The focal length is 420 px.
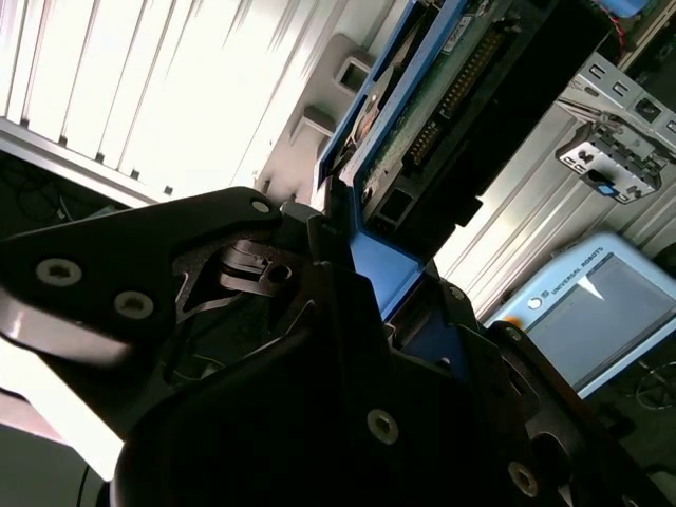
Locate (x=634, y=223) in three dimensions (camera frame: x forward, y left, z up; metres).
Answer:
(0.524, -0.378, 0.036)

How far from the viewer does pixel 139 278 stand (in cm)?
7.4

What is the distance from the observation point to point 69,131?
44.6 centimetres

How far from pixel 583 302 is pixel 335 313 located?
0.565m

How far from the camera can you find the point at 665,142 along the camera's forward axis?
29.7cm

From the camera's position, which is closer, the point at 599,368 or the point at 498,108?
the point at 498,108

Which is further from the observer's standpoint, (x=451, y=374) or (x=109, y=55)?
(x=109, y=55)

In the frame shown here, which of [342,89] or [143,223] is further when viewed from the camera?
[342,89]

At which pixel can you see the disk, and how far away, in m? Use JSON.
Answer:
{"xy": [438, 100], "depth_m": 0.119}

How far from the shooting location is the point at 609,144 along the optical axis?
1.120 feet

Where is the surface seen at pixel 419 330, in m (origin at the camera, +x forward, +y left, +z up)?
(0.125, -0.025, -0.023)

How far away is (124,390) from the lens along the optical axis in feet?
0.217

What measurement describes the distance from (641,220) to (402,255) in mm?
539

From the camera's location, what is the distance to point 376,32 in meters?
0.409

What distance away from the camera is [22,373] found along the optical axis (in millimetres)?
67

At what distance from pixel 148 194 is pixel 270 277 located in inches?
16.96

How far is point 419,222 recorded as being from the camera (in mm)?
129

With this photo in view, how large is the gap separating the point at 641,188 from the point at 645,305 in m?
0.277
